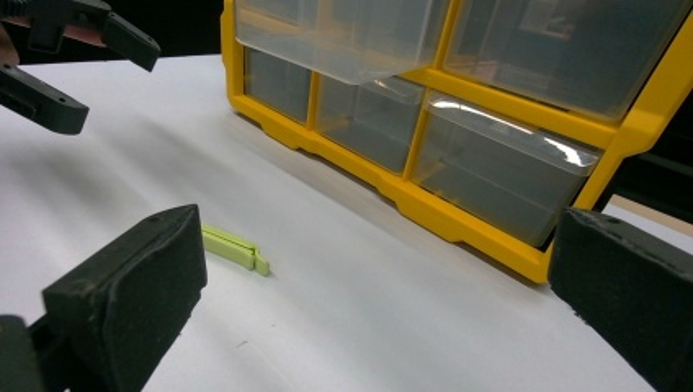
Given the spot at pixel (x=479, y=361) and the clip near (x=236, y=247), return the one farther from the camera. Return JSON.
=> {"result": "clip near (x=236, y=247)"}
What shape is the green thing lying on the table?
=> Long and thin
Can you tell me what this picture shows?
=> A slim light green object, which looks like a bag clip, lies on a white table between black gripper fingers, near a yellow-framed organizer with clear drawers.
Tell me the distance between the spot at pixel (x=579, y=237) and the clip near (x=236, y=247). I need it in cm. Return JSON.
=> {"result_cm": 19.6}
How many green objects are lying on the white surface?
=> Just one
